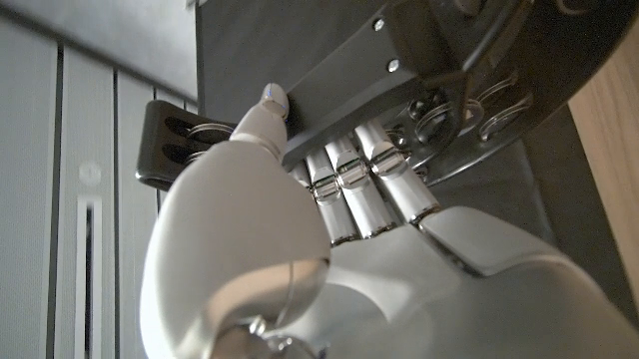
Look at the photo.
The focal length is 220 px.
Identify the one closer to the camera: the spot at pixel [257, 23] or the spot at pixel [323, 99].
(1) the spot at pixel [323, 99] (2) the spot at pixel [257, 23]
(1) the spot at pixel [323, 99]
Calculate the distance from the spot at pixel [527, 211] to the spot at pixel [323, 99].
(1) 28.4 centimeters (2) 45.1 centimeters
(2) 45.1 centimeters
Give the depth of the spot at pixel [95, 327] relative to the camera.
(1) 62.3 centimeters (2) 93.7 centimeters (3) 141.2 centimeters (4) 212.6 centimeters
(2) 93.7 centimeters
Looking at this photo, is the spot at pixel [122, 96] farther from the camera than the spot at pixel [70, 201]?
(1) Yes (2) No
(1) Yes
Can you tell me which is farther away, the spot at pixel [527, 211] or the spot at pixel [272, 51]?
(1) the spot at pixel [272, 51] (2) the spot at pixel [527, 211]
(1) the spot at pixel [272, 51]
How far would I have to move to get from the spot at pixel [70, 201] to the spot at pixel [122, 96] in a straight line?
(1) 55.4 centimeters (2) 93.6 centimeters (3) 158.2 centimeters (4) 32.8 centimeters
(1) 55.4 centimeters
